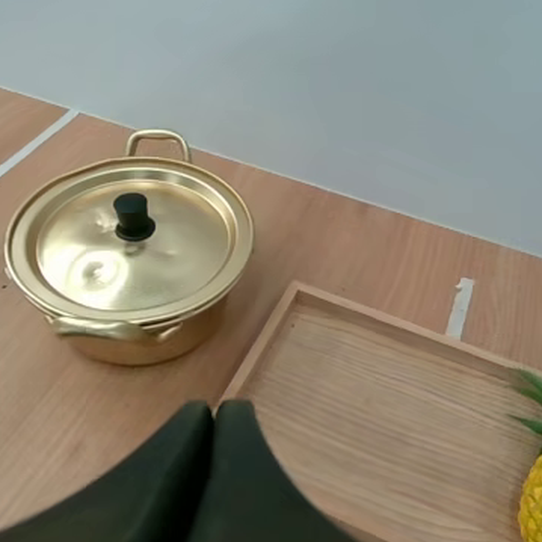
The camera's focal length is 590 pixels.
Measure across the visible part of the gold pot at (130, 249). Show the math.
Real size ≈ 16.7 cm
Edges: (72, 172), (207, 337)
Size in the image = √((207 - 72)² + (337 - 172)²) = 213 px
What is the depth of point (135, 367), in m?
0.42
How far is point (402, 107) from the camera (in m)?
0.49
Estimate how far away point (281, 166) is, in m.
0.59
